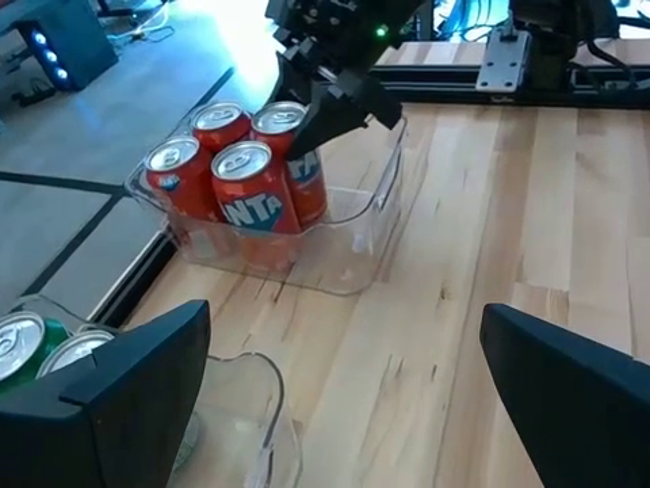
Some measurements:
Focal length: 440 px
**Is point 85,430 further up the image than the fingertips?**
No.

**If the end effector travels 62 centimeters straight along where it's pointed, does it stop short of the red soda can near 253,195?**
no

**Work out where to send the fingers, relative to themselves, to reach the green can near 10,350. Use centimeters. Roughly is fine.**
The fingertips need to go 21 centimeters to the left, 11 centimeters down and 15 centimeters forward.

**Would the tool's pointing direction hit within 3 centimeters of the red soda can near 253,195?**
no

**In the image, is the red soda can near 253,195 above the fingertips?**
Yes.

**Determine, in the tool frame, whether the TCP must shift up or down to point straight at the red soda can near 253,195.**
For pointing at the red soda can near 253,195, the required vertical shift in gripper coordinates is down.

